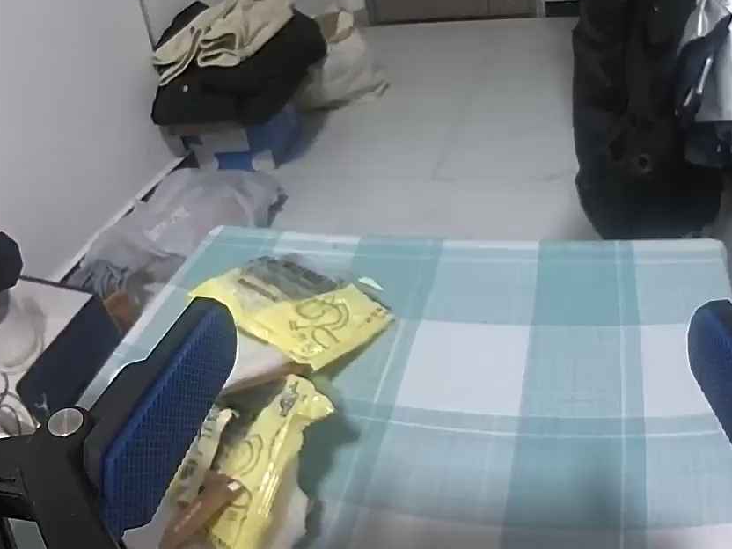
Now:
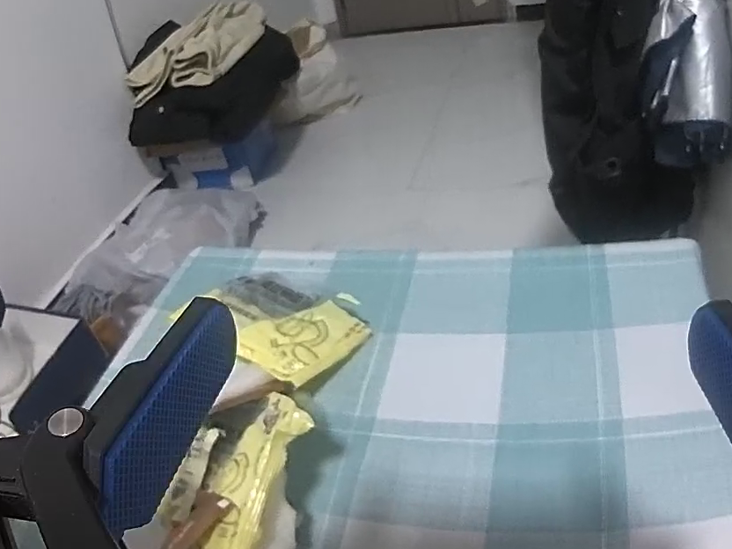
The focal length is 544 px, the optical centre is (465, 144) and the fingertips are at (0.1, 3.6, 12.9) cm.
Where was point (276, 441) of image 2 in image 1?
[293, 425]
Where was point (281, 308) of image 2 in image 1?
[302, 289]
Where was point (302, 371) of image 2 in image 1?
[321, 354]
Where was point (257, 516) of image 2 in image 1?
[269, 500]
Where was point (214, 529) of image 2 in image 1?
[222, 512]
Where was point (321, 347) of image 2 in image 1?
[342, 331]
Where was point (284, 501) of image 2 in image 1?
[297, 486]
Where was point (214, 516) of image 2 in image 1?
[223, 498]
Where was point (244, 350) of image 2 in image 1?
[262, 333]
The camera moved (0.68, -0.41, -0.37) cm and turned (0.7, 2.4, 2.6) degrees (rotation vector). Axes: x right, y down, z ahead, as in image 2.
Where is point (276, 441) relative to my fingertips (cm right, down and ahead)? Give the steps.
Match in image 1: (293, 425)
Lens distortion: too large to triangulate
Estimated depth: about 21.5 cm
Right of the camera: about -8.8 cm
Down from the camera: about 13.9 cm
Offset = (right, down, depth) - fingertips = (-8.8, 13.9, 21.5) - (0.1, 3.6, 12.9) = (-8.9, 10.3, 8.6) cm
Between the fingers? no
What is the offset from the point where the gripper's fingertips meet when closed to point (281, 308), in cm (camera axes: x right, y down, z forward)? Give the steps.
Match in image 1: (302, 289)
Lens distortion: too large to triangulate
Estimated depth: about 35.0 cm
Right of the camera: about -12.8 cm
Down from the camera: about 11.4 cm
Offset = (right, down, depth) - fingertips = (-12.8, 11.4, 35.0) - (0.1, 3.6, 12.9) = (-12.9, 7.8, 22.1) cm
Between the fingers? no
